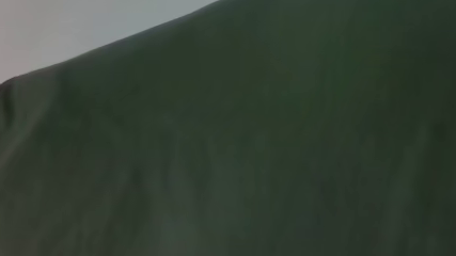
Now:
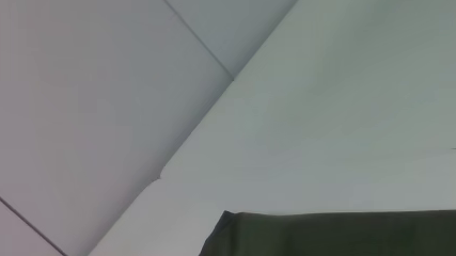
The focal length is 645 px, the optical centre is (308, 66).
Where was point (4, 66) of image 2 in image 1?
out of view
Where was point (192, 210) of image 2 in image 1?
out of view
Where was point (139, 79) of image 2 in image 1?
out of view
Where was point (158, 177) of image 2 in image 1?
out of view
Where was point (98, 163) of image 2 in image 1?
out of view
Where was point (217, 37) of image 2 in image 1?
out of view
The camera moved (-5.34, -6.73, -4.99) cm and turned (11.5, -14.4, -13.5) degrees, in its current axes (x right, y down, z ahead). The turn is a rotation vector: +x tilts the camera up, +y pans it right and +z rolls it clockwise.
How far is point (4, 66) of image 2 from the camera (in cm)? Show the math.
Match in image 1: out of view, so can't triangulate
Depth by eye ≈ 87.7 cm
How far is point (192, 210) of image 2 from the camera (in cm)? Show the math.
Match in image 1: out of view, so can't triangulate
Depth by eye ≈ 79.4 cm
